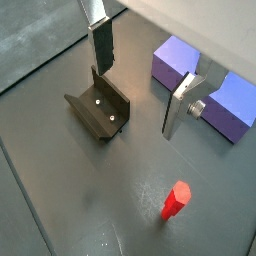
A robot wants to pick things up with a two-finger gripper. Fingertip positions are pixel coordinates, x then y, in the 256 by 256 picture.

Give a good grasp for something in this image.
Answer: [[164, 185], [187, 217]]

